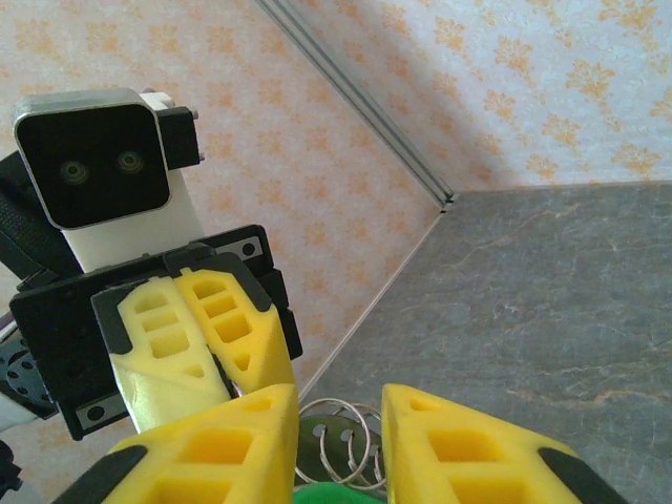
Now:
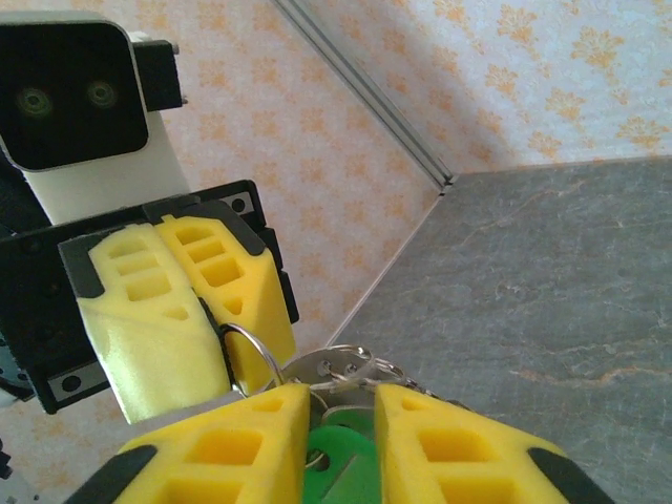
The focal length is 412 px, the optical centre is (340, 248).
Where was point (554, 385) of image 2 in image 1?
[549, 406]
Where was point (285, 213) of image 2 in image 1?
[288, 230]
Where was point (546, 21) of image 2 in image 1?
[541, 52]
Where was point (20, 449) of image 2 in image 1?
[26, 460]
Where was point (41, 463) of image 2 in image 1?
[46, 474]
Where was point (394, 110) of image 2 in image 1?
[396, 130]
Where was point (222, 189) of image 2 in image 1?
[233, 234]
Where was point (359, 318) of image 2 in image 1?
[360, 334]
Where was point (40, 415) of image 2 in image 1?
[47, 427]
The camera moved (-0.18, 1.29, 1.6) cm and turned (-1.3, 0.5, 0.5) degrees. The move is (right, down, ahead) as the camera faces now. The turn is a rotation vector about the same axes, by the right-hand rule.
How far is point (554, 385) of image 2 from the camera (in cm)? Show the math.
Match in image 1: (549, 406)
Lens distortion: small
With the camera's turn undone = (549, 406) rotated by (1.3, -0.5, -0.5) degrees = (544, 393)
Disparity in x = 544 - 554 = -10 px
Pixels from centre = 544 - 340 = 204 px
Depth = (focal length * move right - pixels from centre * move ahead) / disparity = (412 * (-0.18) - 204 * 1.6) / (-10) = (-74.16 - 326.4) / (-10) = -400.56 / (-10) = 40.1 cm
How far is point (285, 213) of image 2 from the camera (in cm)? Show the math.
Match in image 1: (288, 230)
Lens distortion: small
With the camera's turn undone = (288, 230) rotated by (1.3, -0.5, -0.5) degrees = (284, 221)
Disparity in y = 221 - 213 = 8 px, too small to triangulate
Estimated depth ~ 79.3 cm
